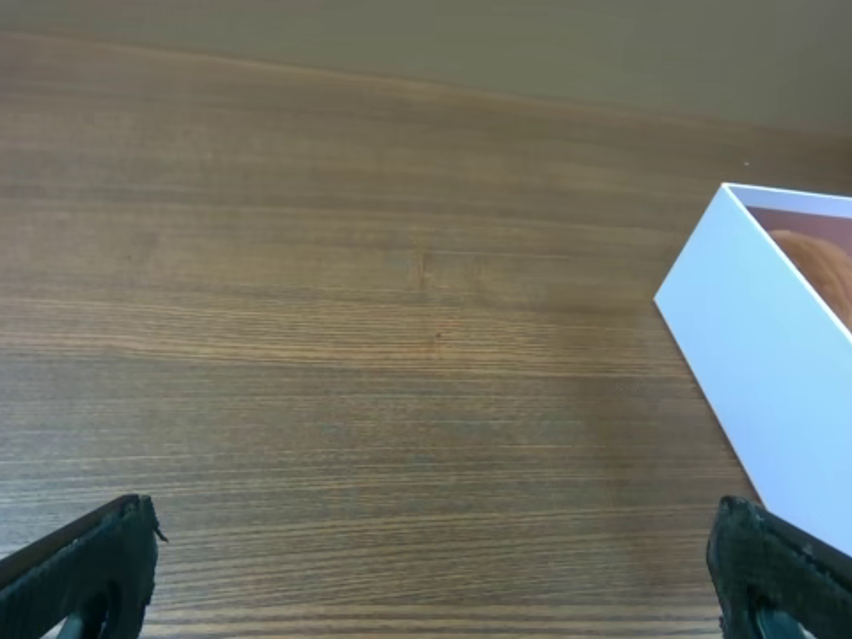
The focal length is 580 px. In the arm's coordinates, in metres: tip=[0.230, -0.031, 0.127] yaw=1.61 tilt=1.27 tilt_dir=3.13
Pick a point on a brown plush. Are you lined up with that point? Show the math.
Brown plush: pixel (828, 267)
Spot straight below the gripper: below the picture
Error right in the picture ≈ 0.209 m
Error up in the picture ≈ 0.180 m
Picture right, in the arm's axes = (cos(yaw), sin(yaw)) = (cos(1.61), sin(1.61)) = (-0.039, 0.999)
Picture up, in the arm's axes = (-sin(yaw), cos(yaw)) = (-0.999, -0.039)
Move = error right × picture right + error up × picture up = 0.209 × (-0.039, 0.999) + 0.180 × (-0.999, -0.039) = (-0.188, 0.202) m
Goal = tip + move = (0.230, -0.031) + (-0.188, 0.202) = (0.042, 0.171) m
Length of the move = √((-0.188)² + 0.202²) = 0.276 m
Lined up (within 0.02 m)? 0.276 ≥ 0.02, so no
